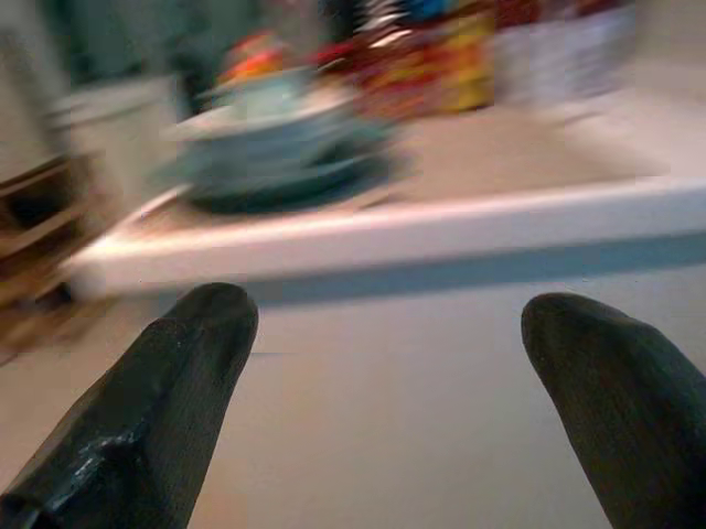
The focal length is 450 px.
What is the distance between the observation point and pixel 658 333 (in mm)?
74

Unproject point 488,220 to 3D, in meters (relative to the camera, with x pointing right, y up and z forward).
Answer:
(0.092, 0.032, 0.317)

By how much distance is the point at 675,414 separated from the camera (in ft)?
0.195

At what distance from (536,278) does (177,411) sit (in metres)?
0.319

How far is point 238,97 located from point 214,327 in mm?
364

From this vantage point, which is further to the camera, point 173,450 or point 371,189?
point 371,189

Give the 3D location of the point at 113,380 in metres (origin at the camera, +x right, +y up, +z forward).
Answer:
(-0.035, -0.016, 0.064)

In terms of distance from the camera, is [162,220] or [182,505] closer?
[182,505]

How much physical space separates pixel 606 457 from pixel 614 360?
0.017 m

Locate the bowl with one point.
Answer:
(270, 109)

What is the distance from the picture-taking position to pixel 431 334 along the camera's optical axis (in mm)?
376

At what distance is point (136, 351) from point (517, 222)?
28.9 cm

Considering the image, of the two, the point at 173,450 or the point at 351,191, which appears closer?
the point at 173,450

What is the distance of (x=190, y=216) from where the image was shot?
39.2cm

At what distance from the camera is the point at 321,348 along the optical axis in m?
0.389

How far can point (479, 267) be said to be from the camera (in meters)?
0.337

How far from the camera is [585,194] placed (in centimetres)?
31.3

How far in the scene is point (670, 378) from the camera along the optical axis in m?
0.064
